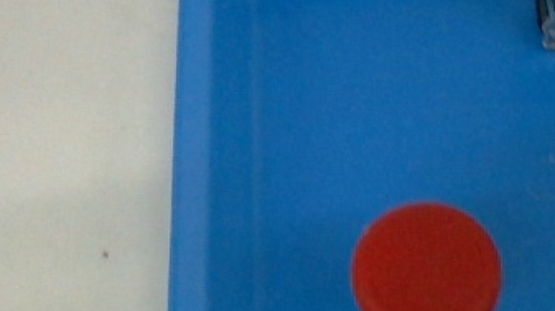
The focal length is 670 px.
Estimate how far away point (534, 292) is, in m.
0.237
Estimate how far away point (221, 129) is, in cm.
24.6
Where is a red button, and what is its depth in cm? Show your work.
Location: (425, 273)
Edges: (357, 304), (501, 268)
Size in the image = √((501 − 357)² + (304 − 268)²) = 148 px
Real size ≈ 3.7 cm
Distance = focal length × real size / size in the image = 670 × 3.7 / 148 = 16.8 cm
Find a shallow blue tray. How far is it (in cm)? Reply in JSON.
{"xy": [213, 150], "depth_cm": 23.8}
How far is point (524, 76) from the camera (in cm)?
26.6
